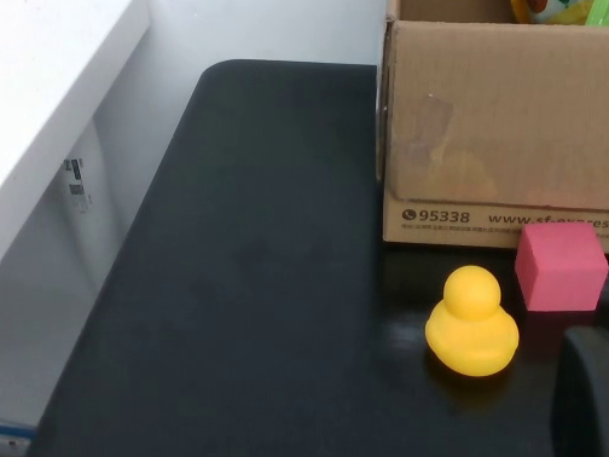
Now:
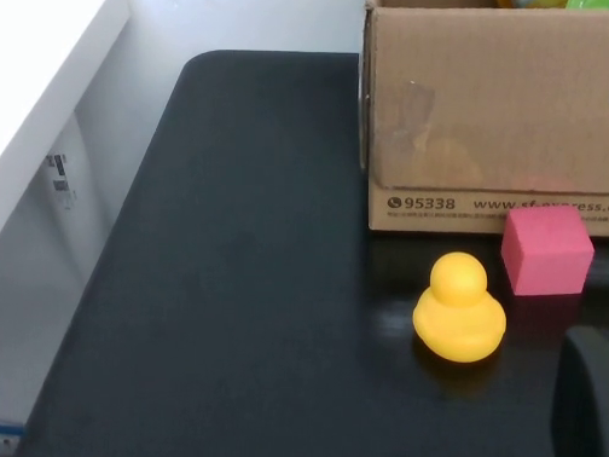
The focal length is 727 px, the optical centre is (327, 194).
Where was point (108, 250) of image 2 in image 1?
[123, 255]
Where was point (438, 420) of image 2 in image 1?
[448, 433]
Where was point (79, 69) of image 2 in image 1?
[99, 75]
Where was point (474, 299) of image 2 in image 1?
[487, 313]
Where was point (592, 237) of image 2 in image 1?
[607, 254]
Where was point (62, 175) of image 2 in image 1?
[78, 180]
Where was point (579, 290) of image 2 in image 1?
[593, 307]
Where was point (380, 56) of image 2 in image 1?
[399, 68]
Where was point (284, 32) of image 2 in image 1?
[302, 43]
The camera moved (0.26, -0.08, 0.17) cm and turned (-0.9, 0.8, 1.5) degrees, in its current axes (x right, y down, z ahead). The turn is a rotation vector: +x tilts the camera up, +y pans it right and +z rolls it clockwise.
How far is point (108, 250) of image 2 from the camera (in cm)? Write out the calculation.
Same point in image 1: (123, 255)
Lens distortion: small
Without the rotation = (123, 255) rotated by (0.9, -0.8, -1.5) degrees = (114, 249)
Disparity in x = 114 - 108 = 6 px, too small to triangulate
Estimated depth ≈ 43.7 cm
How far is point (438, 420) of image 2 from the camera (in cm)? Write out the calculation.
Same point in image 1: (448, 433)
Lens distortion: small
Without the rotation = (448, 433) rotated by (0.9, -0.8, -1.5) degrees = (443, 417)
Disparity in x = 443 - 438 = 5 px, too small to triangulate
Estimated depth ≈ 34.3 cm
